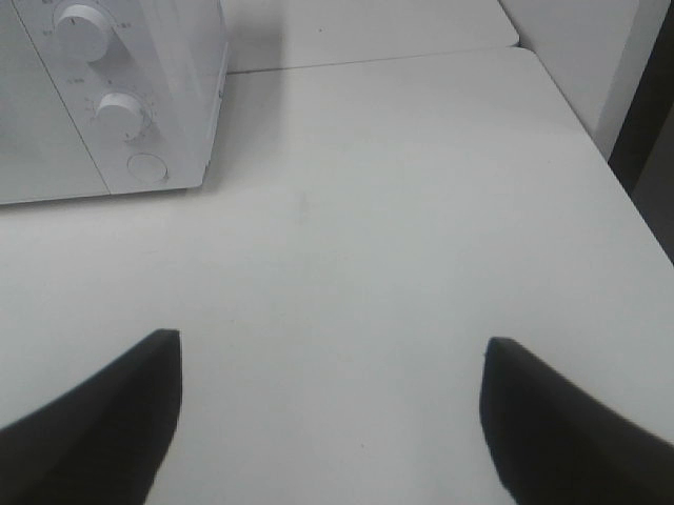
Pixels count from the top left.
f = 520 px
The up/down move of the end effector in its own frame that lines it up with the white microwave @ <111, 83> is 36 mm up.
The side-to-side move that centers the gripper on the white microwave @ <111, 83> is 185 mm left.
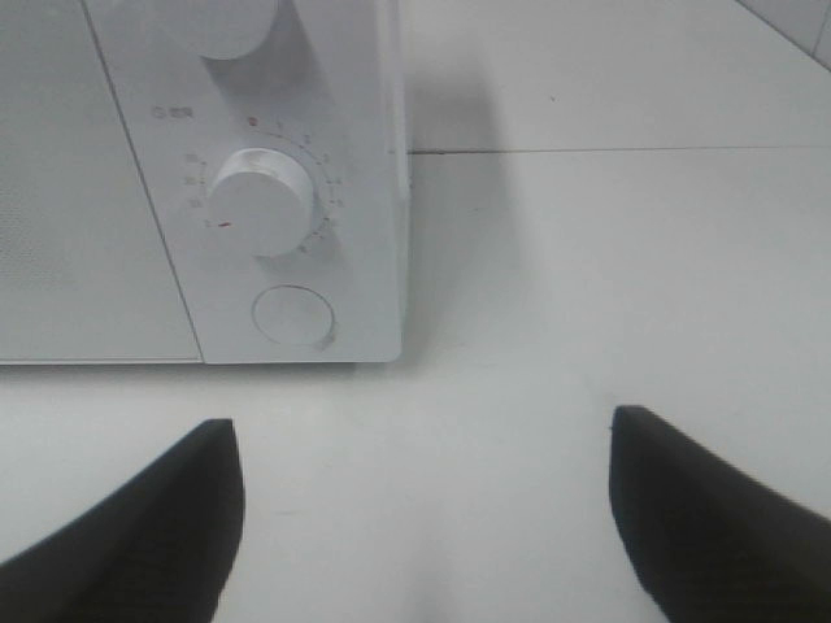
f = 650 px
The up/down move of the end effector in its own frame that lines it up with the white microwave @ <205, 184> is 27 mm up.
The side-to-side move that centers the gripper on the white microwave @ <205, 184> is 81 mm left.
